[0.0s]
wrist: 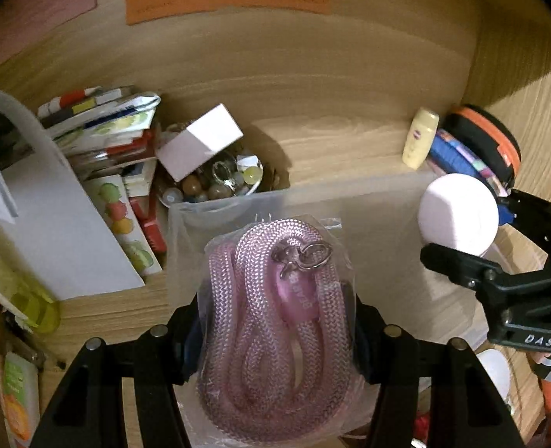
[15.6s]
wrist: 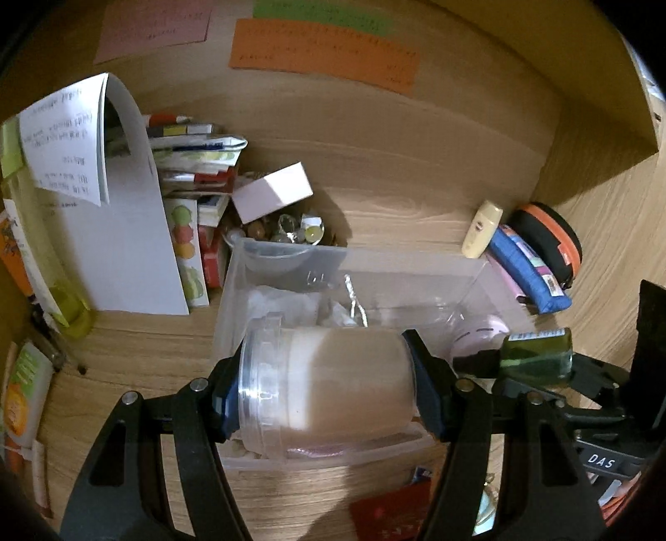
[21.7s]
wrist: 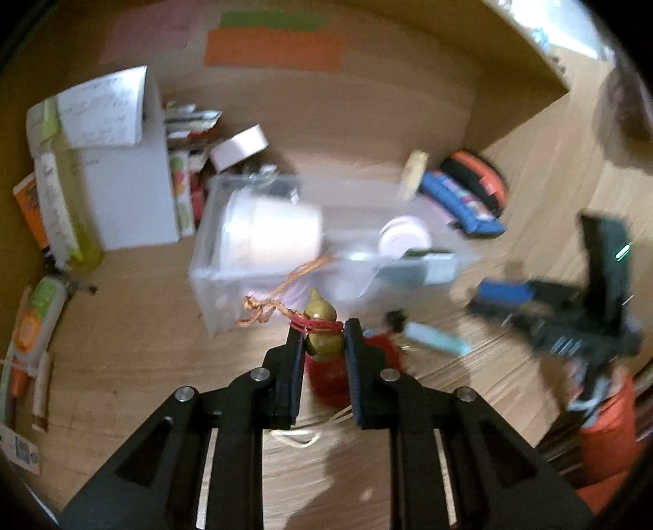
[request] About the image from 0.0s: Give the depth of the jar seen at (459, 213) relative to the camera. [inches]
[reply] I'd say 4.6 in.
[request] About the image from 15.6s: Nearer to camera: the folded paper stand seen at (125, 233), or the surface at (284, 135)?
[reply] The folded paper stand seen at (125, 233), it seems.
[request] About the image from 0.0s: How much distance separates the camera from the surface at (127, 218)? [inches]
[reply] The camera is 6.4 in from the surface at (127, 218).
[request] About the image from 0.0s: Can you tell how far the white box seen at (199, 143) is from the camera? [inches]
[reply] Depth: 7.2 in.
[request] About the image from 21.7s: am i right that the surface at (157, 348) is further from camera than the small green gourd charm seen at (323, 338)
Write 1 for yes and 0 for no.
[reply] 1
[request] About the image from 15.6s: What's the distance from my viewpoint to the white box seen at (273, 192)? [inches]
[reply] That's 8.6 in.
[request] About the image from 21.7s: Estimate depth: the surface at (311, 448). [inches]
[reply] 5.5 in, roughly.
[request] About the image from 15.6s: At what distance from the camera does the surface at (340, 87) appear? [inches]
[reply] It's roughly 8.8 in from the lens.
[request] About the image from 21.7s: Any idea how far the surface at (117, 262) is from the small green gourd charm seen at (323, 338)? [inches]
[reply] I get 11.1 in.
